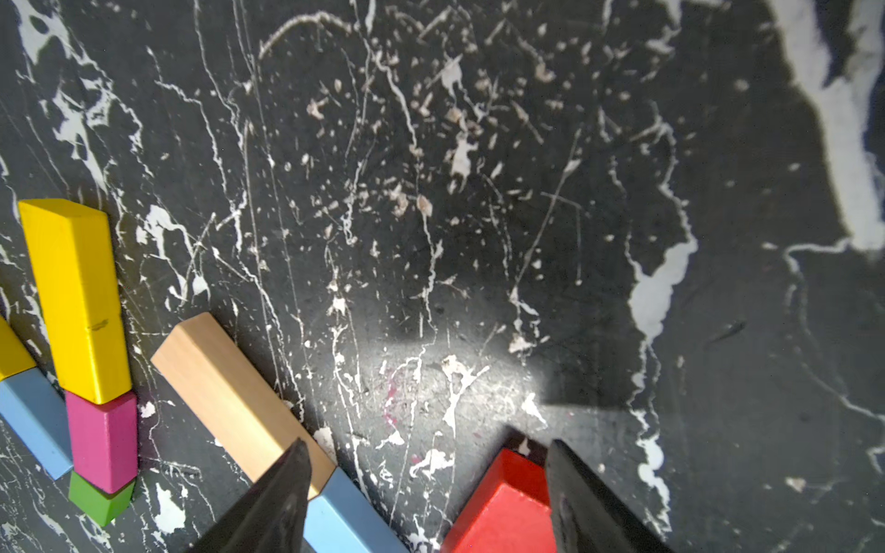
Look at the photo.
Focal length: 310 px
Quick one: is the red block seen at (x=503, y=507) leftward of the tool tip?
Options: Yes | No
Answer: No
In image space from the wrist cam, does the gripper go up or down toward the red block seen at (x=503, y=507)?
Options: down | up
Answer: down
